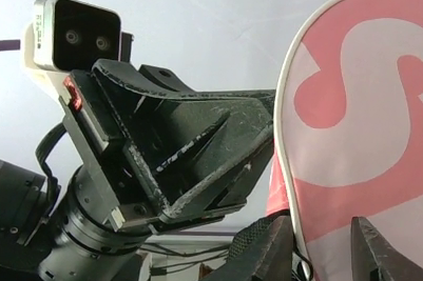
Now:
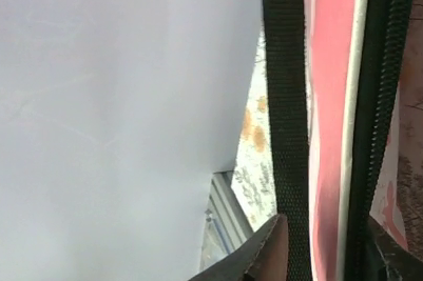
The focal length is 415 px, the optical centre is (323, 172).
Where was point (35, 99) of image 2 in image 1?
[253, 27]
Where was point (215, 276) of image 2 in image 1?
on the gripper
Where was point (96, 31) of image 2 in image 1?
out of view
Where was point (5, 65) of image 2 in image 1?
out of view
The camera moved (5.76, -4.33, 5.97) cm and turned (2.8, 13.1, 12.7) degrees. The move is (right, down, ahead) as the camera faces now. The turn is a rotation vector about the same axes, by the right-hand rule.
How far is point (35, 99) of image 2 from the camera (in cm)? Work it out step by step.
In image 1: (253, 27)
Lens distortion: too large to triangulate
Depth ≈ 40.0 cm
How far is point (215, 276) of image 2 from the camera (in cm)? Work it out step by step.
In image 1: it moves with the camera, so can't triangulate
Depth ≈ 8.9 cm
